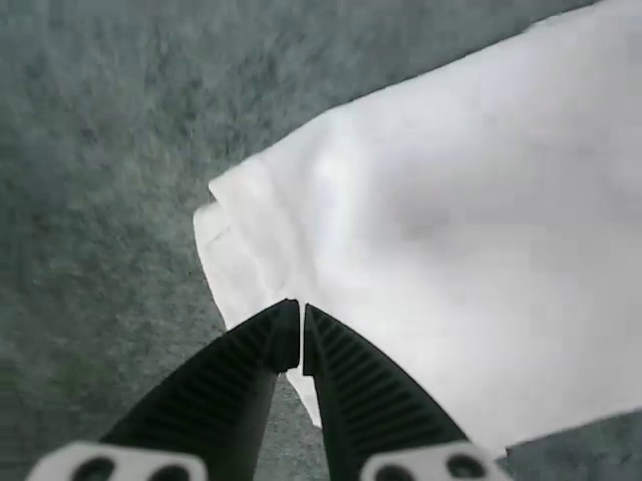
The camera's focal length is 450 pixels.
farther from lens, the shirt at <452, 221> or point <429, 443> = the shirt at <452, 221>
measured depth of point <544, 85> = 0.162 meters
point <140, 367> camera range = 0.204 meters
Euclidean distance point <437, 323> to the shirt at <452, 221> = 0.046 meters
point <339, 176> z-depth = 0.173 meters
